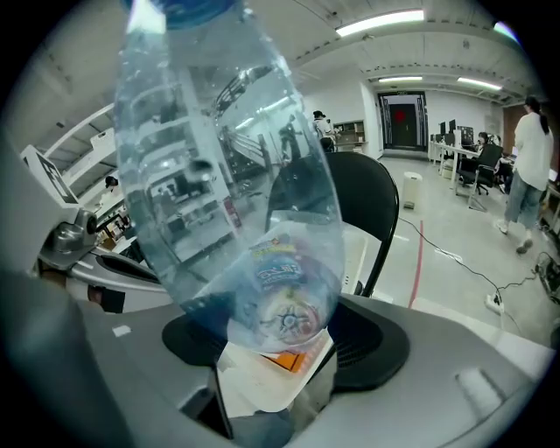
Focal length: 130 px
Prompt: Camera-to-surface at (x=402, y=219) range?
Response: 1.1 metres, roughly.

Prompt: Is the surface at (x=363, y=132) nearer than 1 metre to the camera or not? (Y/N)
Response: N

Prompt: What's the z-distance of the surface at (x=357, y=273) from the camera?
Response: Around 0.2 metres.

Prompt: Measure the straight-line distance from the surface at (x=385, y=140) to the surface at (x=363, y=132).
Response: Approximately 2.8 metres.

Prompt: Find the real distance, not the image one, between the surface at (x=368, y=284) and the surface at (x=338, y=114).
Response: Somewhere around 4.3 metres.

